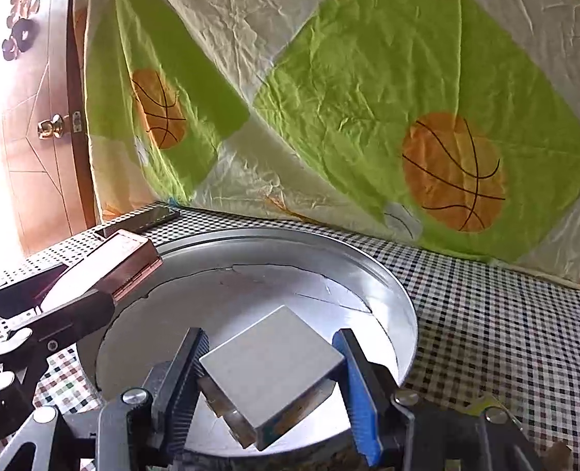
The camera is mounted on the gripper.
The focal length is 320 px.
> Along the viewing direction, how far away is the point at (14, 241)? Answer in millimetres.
Estimated at 1110 mm.
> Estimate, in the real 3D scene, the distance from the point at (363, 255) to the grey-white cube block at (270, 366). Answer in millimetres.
Roughly 219 mm.
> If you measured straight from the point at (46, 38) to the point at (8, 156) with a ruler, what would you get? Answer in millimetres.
Estimated: 582 mm.
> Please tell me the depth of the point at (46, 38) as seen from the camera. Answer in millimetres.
It's about 550 mm away.
